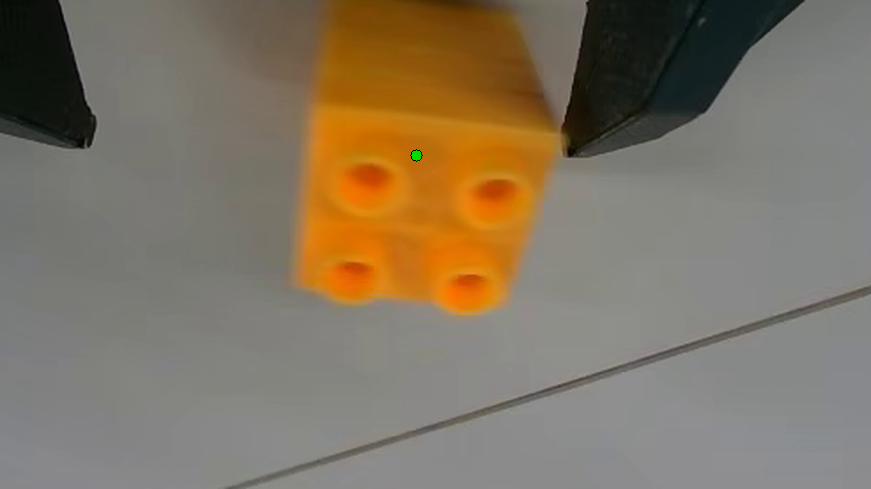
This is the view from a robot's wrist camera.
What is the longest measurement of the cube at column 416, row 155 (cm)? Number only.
4.7
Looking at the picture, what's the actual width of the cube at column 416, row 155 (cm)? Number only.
3.3
